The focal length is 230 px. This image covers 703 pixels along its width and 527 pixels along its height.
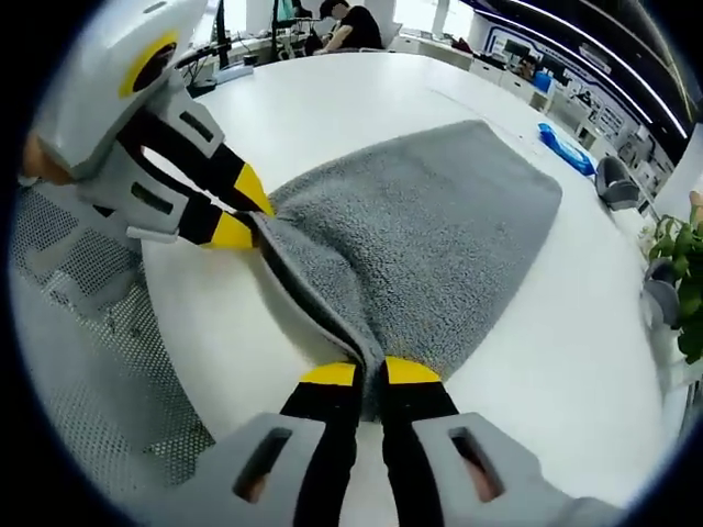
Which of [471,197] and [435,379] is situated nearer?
[435,379]

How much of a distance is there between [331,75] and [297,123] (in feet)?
0.89

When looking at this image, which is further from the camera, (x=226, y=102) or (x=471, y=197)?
(x=226, y=102)

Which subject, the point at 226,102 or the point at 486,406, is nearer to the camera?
the point at 486,406

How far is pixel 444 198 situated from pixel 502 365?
14.1cm

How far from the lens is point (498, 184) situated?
212 millimetres

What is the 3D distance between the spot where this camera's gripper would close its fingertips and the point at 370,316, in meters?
0.02

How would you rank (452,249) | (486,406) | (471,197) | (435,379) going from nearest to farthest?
(435,379) → (486,406) → (452,249) → (471,197)

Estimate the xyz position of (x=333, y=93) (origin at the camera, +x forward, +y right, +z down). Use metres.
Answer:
(0.318, -0.050, -0.273)

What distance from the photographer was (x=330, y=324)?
123mm

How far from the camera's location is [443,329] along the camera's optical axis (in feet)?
0.42

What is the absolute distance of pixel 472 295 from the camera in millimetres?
140

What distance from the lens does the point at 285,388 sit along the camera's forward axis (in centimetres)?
10.9

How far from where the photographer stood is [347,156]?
201mm

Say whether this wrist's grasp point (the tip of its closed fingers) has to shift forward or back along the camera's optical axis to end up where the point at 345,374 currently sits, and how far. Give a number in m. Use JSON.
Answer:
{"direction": "back", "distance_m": 0.039}

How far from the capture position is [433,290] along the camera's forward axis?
139 millimetres

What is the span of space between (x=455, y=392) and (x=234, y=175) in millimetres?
191

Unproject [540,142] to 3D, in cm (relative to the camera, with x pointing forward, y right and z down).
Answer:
(36.8, 40.8, -26.3)

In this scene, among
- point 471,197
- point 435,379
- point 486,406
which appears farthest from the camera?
point 471,197

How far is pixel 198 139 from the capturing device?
98mm

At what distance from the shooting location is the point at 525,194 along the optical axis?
0.21 meters

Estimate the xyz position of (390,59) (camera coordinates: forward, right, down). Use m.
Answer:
(0.582, 0.093, -0.678)

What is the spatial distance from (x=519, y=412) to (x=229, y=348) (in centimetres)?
19.6

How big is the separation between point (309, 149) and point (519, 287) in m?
0.23

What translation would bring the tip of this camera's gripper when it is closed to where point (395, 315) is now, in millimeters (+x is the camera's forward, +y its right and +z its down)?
(1, 7, -22)

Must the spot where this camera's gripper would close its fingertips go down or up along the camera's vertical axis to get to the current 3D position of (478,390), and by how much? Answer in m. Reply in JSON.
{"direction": "down", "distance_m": 0.029}

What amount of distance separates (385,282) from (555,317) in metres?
0.16
